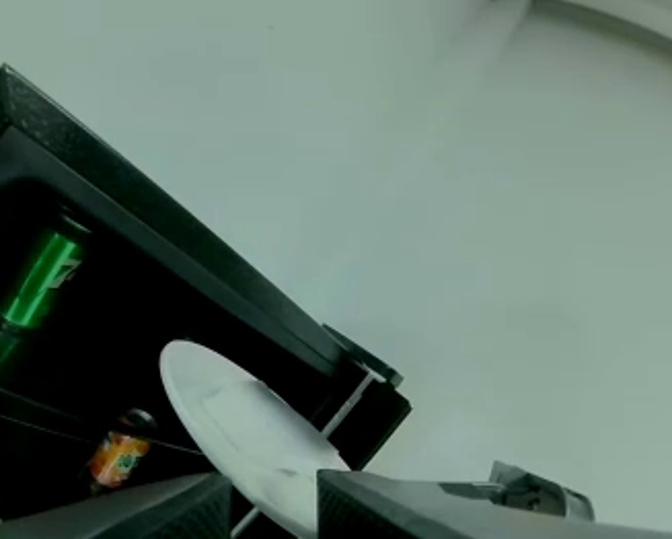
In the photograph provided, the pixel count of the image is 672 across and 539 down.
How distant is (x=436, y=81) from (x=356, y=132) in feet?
1.31

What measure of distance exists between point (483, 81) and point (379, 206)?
59.4 centimetres

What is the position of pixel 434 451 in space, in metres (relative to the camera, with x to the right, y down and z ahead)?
(0.206, 0.343, 0.543)

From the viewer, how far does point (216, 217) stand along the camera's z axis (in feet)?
1.83

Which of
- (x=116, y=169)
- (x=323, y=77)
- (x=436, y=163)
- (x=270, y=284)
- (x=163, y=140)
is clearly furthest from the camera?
(x=436, y=163)

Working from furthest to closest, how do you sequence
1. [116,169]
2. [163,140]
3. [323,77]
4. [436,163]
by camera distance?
[436,163]
[323,77]
[163,140]
[116,169]

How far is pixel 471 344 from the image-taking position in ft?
2.05

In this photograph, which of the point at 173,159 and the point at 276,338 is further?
the point at 173,159

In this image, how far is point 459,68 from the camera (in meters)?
0.97

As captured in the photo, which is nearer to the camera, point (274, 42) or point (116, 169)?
point (116, 169)

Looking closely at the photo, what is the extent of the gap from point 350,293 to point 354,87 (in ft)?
1.55

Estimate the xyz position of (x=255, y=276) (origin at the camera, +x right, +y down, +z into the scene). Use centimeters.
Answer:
(-4.7, 0.4, 18.1)

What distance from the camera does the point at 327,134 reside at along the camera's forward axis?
0.69 m

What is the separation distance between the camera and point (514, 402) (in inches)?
21.84

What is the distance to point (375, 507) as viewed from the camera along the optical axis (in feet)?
0.21

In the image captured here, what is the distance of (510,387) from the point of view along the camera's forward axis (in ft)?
1.87

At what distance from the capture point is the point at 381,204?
81.5cm

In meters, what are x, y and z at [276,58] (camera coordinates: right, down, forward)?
(-0.092, -0.388, 0.522)

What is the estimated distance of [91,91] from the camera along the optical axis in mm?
316

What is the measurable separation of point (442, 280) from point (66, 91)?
0.74m

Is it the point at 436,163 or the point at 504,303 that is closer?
the point at 504,303

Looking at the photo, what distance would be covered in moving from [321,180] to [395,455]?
2.009ft

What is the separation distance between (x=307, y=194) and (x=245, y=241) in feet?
0.59
